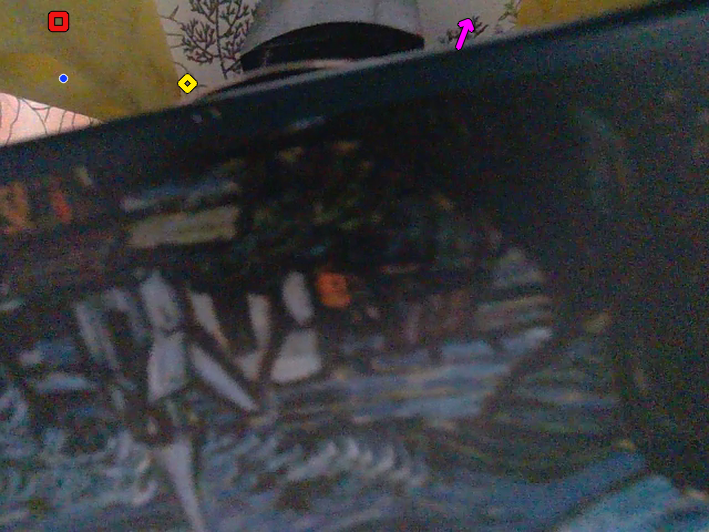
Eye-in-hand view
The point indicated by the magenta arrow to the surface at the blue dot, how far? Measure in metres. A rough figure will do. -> Approx. 0.08 m
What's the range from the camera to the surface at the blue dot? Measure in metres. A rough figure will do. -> Approx. 0.07 m
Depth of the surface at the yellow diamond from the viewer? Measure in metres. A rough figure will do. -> Approx. 0.10 m
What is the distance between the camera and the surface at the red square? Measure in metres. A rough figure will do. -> Approx. 0.06 m
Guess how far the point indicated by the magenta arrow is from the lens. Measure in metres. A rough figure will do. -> Approx. 0.09 m
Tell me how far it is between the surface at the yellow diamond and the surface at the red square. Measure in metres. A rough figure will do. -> Approx. 0.04 m
